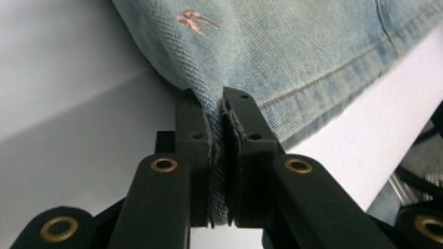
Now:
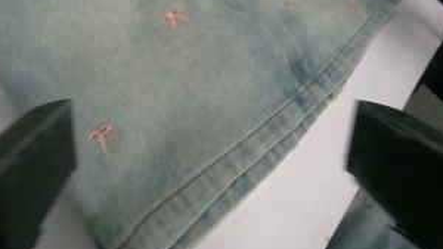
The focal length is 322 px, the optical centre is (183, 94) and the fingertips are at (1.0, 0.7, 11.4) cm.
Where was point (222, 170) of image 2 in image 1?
[311, 98]
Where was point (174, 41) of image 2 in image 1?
out of view
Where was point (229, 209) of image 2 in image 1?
[305, 142]
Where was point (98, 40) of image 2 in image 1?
out of view
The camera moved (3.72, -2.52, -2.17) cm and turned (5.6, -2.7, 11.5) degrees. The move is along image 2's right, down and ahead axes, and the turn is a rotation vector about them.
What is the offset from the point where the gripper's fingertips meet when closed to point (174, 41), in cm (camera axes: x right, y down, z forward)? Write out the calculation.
In image 1: out of view, so can't triangulate
Depth ≈ 22.3 cm
Right of the camera = (x - centre x) · depth / focal length = (174 - 183) · 22.3 / 322 = -0.6 cm
Down from the camera = (y - centre y) · depth / focal length = (41 - 94) · 22.3 / 322 = -3.7 cm
Offset = (right, down, depth) - fingertips = (-0.6, -3.7, 22.3) - (1.0, 0.7, 11.4) = (-1.6, -4.4, 10.9) cm
Would the fingertips close on that exact spot? no
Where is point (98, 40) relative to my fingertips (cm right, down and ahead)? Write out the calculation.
In image 1: out of view, so can't triangulate
Depth ≈ 20.3 cm
Right of the camera = (x - centre x) · depth / focal length = (98 - 183) · 20.3 / 322 = -5.4 cm
Down from the camera = (y - centre y) · depth / focal length = (40 - 94) · 20.3 / 322 = -3.4 cm
Offset = (right, down, depth) - fingertips = (-5.4, -3.4, 20.3) - (1.0, 0.7, 11.4) = (-6.4, -4.1, 8.9) cm
Would the fingertips close on that exact spot? no
